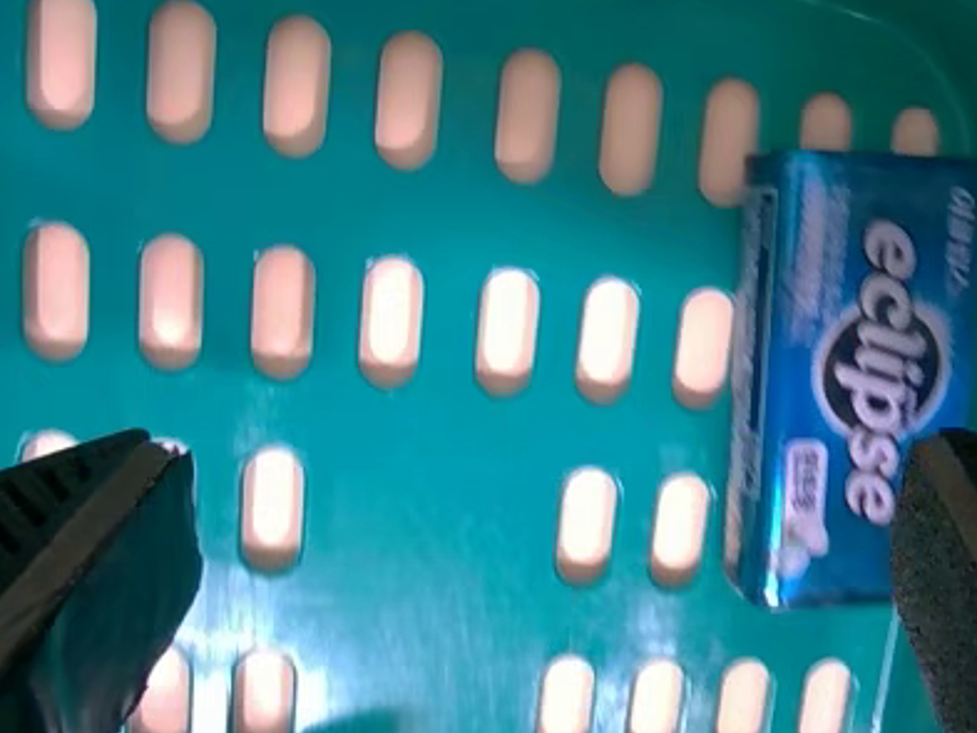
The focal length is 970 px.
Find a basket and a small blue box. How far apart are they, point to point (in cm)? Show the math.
Basket: pixel (304, 132), depth ≈ 16.1 cm
Small blue box: pixel (863, 244), depth ≈ 15.7 cm
Difference across the image ≈ 9.4 cm
Depth difference = 16.1 - 15.7 = 0.4 cm
Total distance = sqrt(difference across the image^2 + depth difference^2) = sqrt(9.4^2 + 0.4^2) = 9.4 cm
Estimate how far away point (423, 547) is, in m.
0.18
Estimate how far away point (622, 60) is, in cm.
16.7
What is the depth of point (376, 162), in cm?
16.3
